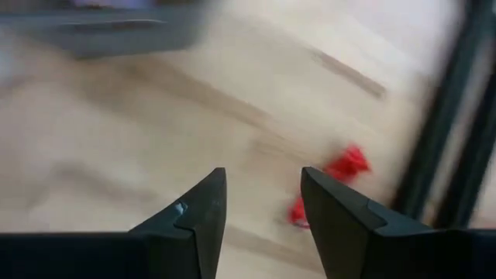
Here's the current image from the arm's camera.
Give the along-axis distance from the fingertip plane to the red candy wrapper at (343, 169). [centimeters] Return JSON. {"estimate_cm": 11.0}
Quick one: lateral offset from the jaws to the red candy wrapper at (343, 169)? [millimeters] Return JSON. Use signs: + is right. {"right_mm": 77}
